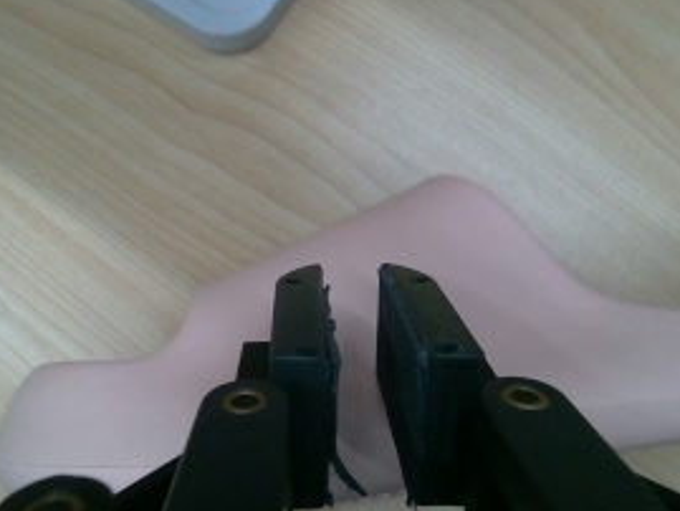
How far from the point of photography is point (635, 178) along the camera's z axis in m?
0.232

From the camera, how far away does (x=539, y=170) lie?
22.9 centimetres

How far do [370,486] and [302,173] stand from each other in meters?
0.131

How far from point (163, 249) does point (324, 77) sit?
0.313 ft

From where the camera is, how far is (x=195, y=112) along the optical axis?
219mm

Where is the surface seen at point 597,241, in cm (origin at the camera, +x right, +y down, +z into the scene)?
(10.3, -0.5, 22.7)

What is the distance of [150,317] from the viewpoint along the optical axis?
0.206 metres

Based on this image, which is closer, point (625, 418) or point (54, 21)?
point (625, 418)

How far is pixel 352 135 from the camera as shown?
0.224m

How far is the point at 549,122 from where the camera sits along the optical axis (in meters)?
0.232

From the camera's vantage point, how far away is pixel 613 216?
0.229 m

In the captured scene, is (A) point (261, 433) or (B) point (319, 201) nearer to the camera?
(A) point (261, 433)

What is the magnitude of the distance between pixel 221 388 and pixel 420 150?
17.1 cm

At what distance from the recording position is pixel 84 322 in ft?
0.667

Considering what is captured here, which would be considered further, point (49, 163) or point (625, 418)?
point (49, 163)

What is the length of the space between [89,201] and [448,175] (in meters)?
0.142

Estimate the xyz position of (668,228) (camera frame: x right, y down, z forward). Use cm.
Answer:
(13.2, -1.1, 23.0)
